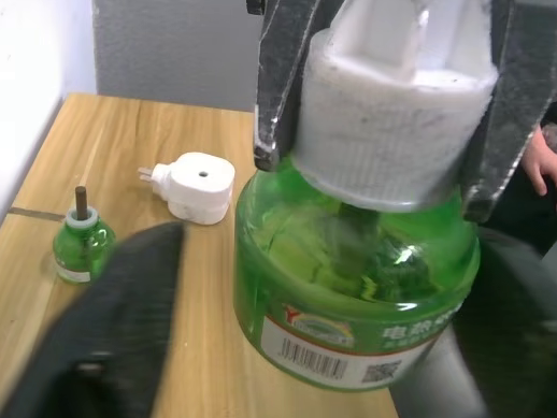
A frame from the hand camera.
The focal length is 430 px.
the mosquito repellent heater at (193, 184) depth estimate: 0.367m.
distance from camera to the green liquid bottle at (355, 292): 0.070m.
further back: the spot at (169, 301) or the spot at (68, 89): The spot at (68, 89).
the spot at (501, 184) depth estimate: 0.061m.
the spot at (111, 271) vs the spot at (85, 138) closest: The spot at (111, 271).
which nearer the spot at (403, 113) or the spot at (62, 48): The spot at (403, 113).
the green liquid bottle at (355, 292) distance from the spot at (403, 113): 0.031m.
